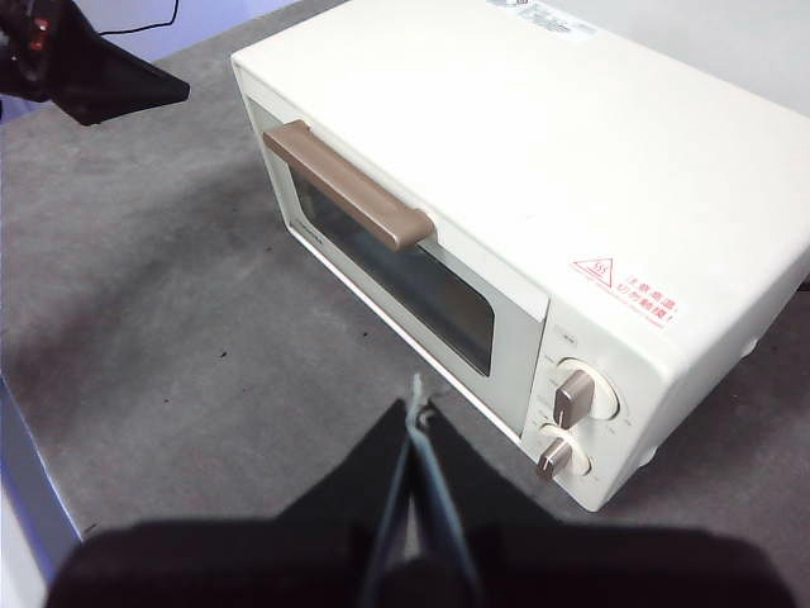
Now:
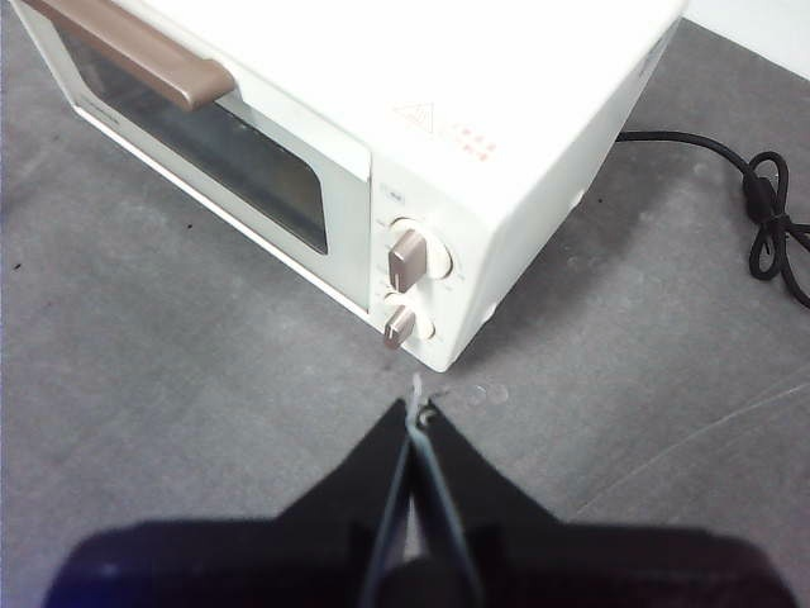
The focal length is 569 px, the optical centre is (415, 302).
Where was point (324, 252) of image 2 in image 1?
[485, 374]
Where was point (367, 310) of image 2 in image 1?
[520, 435]
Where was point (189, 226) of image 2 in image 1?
[364, 334]
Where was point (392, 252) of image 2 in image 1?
[560, 390]
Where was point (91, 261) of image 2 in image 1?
[282, 357]
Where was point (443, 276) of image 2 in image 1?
[608, 418]
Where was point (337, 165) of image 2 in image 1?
[514, 303]
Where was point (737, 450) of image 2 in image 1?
out of view
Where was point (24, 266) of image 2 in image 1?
[229, 355]
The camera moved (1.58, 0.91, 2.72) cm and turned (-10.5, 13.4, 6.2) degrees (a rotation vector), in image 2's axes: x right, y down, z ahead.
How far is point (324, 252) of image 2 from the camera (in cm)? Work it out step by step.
In image 1: (485, 374)
Lens distortion: small
Corrected for the turn = (485, 374) rotated by (10.5, -13.4, -6.2) degrees = (353, 268)
Disparity in x = 353 - 324 = 29 px
Pixels from centre = 353 - 415 = -62 px
Depth = (focal length * move right - pixels from centre * move ahead) / disparity = (569 * 1.58 - (-62) * 2.72) / 29 = (899.02 - (-168.64)) / 29 = 1067.66 / 29 = 36.8 cm
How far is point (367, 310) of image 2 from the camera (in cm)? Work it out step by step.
In image 1: (520, 435)
Lens distortion: small
Corrected for the turn = (520, 435) rotated by (10.5, -13.4, -6.2) degrees = (392, 322)
Disparity in x = 392 - 367 = 25 px
Pixels from centre = 392 - 415 = -23 px
Depth = (focal length * move right - pixels from centre * move ahead) / disparity = (569 * 1.58 - (-23) * 2.72) / 25 = (899.02 - (-62.56)) / 25 = 961.58 / 25 = 38.5 cm
